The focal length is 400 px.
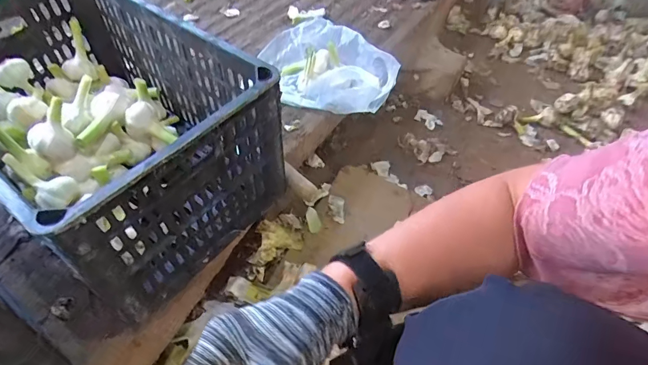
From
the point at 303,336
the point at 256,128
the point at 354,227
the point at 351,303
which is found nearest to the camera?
the point at 303,336

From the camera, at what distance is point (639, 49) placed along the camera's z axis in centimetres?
113.3

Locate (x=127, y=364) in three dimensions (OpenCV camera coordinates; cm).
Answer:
(-24.3, 22.5, 49.0)

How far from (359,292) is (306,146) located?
0.490 meters

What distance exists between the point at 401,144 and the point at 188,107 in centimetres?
45.8

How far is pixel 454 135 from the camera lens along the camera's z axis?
0.947 meters

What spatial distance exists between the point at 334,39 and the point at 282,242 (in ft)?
1.410

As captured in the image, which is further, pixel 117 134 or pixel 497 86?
pixel 497 86

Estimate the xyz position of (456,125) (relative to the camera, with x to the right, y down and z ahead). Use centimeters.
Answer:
(30.8, -13.1, 95.2)

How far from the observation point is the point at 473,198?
0.336 m

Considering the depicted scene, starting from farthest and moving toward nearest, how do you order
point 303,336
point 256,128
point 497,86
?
point 497,86 > point 256,128 > point 303,336

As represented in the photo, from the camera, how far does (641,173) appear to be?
0.785ft

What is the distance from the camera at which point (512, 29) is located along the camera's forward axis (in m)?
1.150

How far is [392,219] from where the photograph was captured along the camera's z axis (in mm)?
767

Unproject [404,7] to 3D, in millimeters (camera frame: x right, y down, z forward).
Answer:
(212, -464, 1082)

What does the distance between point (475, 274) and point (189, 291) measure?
1.279ft

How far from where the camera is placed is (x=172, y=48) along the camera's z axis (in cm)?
57.7

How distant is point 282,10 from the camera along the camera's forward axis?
104.1 cm

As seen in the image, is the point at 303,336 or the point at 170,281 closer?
the point at 303,336

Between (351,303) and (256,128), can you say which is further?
(256,128)

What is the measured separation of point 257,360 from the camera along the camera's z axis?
0.764ft

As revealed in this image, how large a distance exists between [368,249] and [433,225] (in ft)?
0.196

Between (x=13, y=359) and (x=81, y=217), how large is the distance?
0.155 m
